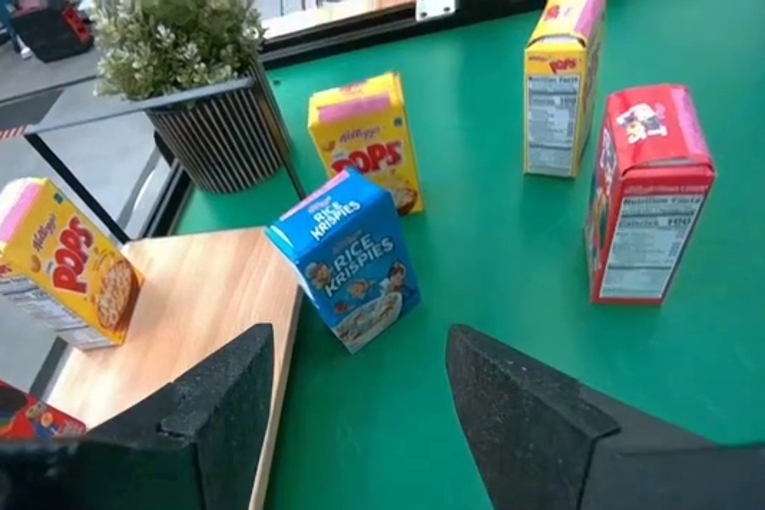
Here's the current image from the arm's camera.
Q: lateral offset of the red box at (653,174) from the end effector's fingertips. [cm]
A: Roughly 15.9 cm right.
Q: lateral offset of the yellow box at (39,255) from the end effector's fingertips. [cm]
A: Roughly 20.0 cm left.
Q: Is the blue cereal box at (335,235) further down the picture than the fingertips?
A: No.
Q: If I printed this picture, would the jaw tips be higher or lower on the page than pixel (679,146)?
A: The jaw tips are lower in the picture.
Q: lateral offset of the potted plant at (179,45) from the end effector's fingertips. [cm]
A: Roughly 13.5 cm left.
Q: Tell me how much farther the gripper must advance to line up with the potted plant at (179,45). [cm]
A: Approx. 35.2 cm.
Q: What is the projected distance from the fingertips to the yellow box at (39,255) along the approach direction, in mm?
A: Still 197 mm.
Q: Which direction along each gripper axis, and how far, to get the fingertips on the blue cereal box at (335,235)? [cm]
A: The gripper should go 0.1 cm left, 2.4 cm down and 16.9 cm forward.
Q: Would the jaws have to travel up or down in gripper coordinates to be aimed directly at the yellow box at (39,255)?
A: For pointing at the yellow box at (39,255), the required vertical shift in the gripper frame is down.
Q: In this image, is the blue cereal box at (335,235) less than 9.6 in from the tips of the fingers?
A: Yes
